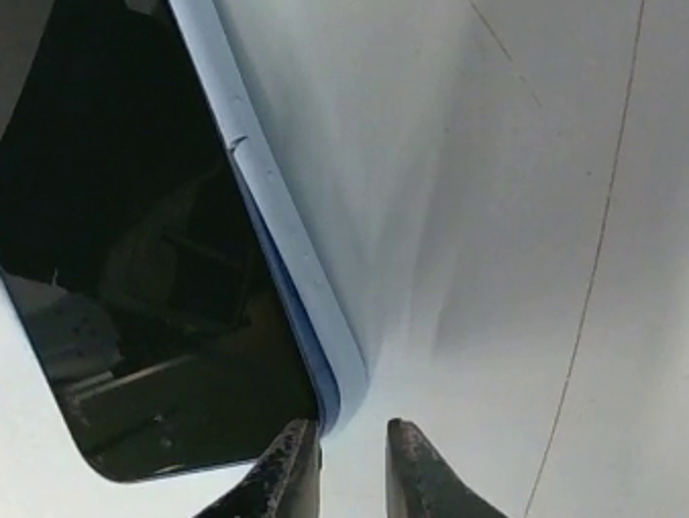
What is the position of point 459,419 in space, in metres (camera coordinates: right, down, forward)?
(0.023, 0.032, 0.158)

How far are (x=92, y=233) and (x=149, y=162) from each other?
0.023 metres

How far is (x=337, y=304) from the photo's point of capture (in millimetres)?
163

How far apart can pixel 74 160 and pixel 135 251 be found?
0.074 ft

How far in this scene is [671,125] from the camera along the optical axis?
0.129 metres

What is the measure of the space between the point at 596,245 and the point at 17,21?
0.121 meters

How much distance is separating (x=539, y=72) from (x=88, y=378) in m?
0.118

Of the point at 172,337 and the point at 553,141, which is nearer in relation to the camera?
the point at 553,141

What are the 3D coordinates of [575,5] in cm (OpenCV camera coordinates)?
(3.7, -4.0, 13.0)

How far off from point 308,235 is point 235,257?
0.61 inches

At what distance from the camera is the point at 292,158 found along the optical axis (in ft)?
0.523

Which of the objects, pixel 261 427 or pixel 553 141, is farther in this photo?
pixel 261 427

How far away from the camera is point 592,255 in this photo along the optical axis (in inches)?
5.48

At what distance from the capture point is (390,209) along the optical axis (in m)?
0.153

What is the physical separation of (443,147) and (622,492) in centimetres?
7.3

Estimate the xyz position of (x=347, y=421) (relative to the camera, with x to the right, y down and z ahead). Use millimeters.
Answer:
(1, 35, 168)

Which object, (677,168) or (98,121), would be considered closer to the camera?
(677,168)

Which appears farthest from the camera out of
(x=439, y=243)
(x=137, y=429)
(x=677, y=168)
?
(x=137, y=429)

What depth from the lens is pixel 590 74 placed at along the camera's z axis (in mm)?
132

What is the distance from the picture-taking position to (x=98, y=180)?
16.7 centimetres

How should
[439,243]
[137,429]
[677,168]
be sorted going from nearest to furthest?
[677,168] → [439,243] → [137,429]

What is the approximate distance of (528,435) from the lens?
0.152m

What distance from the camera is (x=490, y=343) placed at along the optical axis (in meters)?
0.151
